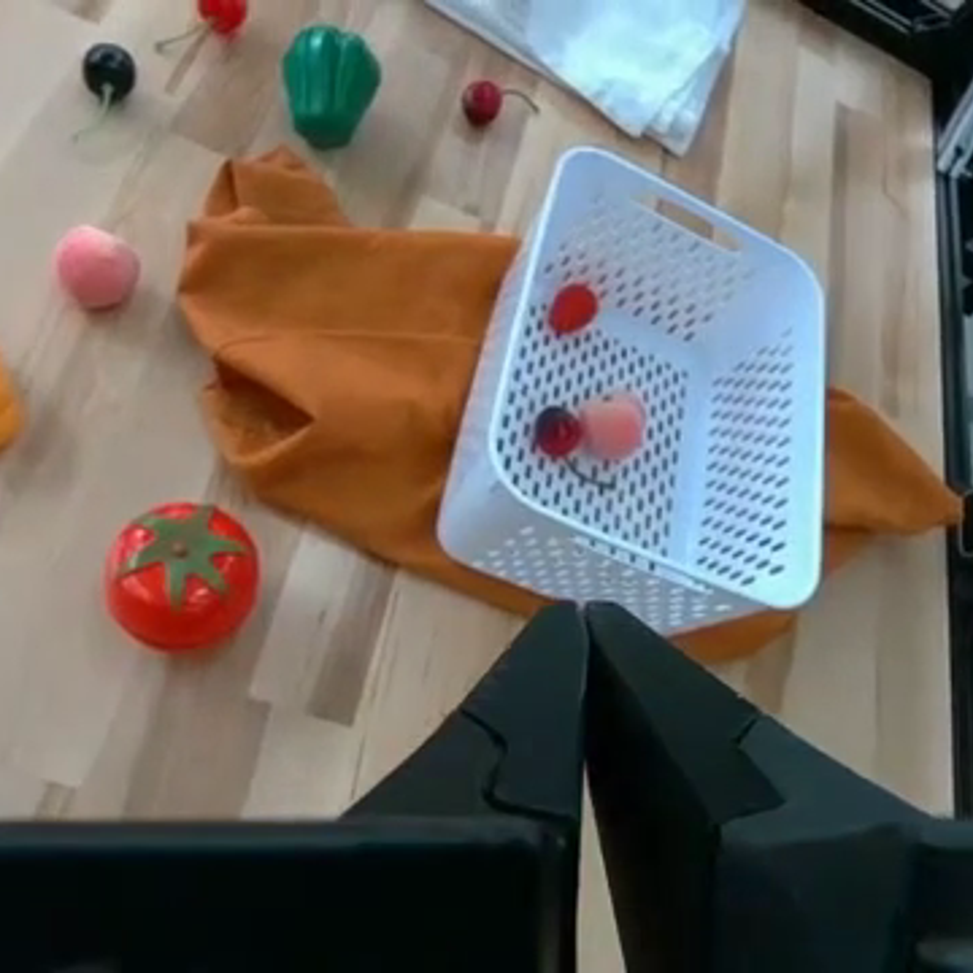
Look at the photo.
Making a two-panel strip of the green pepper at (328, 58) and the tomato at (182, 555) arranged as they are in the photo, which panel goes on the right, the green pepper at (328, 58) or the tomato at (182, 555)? the green pepper
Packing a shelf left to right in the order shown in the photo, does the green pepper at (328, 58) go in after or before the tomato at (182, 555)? after
